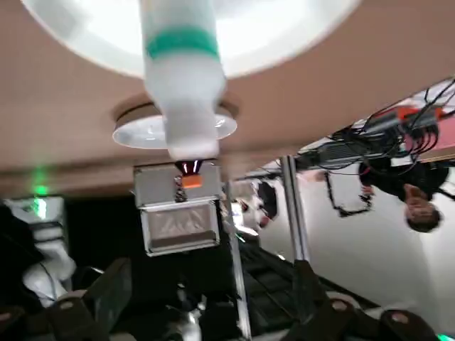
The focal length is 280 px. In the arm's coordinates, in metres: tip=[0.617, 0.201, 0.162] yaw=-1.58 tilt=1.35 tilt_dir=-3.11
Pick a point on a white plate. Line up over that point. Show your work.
White plate: pixel (263, 33)
Spot straight below the gripper: (198, 158)
Offset right in the image: about 0.058 m
Offset up in the image: about -0.034 m (as if seen from straight overhead; perspective puts the point's pixel above the landing spot)
Image right, in the arm's axes = (cos(yaw), sin(yaw)) = (cos(-1.58), sin(-1.58)) = (-0.009, -1.000)
Image up, in the arm's axes = (-sin(yaw), cos(yaw)) = (1.000, -0.009)
Move = offset right * image right + offset up * image up = 0.058 * (-0.009, -1.000) + (-0.034) * (1.000, -0.009) = (-0.035, -0.058) m
Target = tip + move = (0.617, 0.201) + (-0.035, -0.058) = (0.582, 0.143) m
Distance to move = sqrt((-0.035)^2 + (-0.058)^2) = 0.068 m
Lined up before the move (within 0.02 m)? 0.068 >= 0.02, so no
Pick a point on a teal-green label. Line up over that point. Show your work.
Teal-green label: pixel (182, 38)
Spot straight below the gripper: (198, 158)
Offset right in the image: about 0.004 m
Offset up in the image: about 0.024 m
Image right, in the arm's axes = (cos(yaw), sin(yaw)) = (cos(-1.58), sin(-1.58)) = (-0.009, -1.000)
Image up, in the arm's axes = (-sin(yaw), cos(yaw)) = (1.000, -0.009)
Move = offset right * image right + offset up * image up = 0.004 * (-0.009, -1.000) + 0.024 * (1.000, -0.009) = (0.024, -0.004) m
Target = tip + move = (0.617, 0.201) + (0.024, -0.004) = (0.641, 0.197) m
Distance to move = sqrt(0.024^2 + (-0.004)^2) = 0.024 m
Lined up before the move (within 0.02 m)? 0.024 >= 0.02, so no
